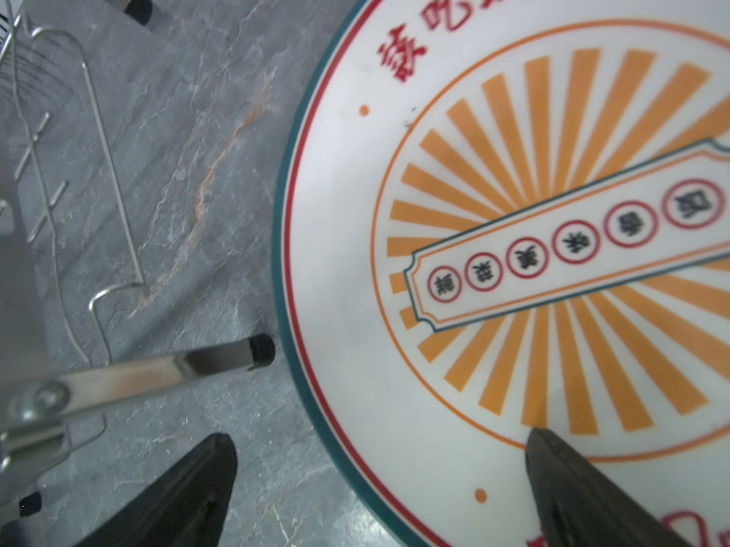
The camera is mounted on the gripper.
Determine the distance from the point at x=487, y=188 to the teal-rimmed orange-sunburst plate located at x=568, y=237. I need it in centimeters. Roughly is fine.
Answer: 3 centimetres
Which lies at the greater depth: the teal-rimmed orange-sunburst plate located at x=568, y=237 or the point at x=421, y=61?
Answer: the point at x=421, y=61
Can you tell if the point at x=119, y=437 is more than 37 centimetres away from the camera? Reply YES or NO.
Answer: NO
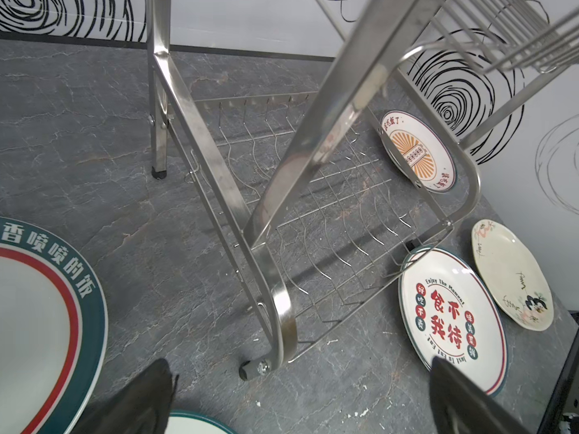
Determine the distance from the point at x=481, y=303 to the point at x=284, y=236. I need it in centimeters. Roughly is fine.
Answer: 35 centimetres
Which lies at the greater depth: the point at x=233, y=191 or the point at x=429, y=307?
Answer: the point at x=429, y=307
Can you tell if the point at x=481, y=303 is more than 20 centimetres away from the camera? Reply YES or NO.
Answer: YES
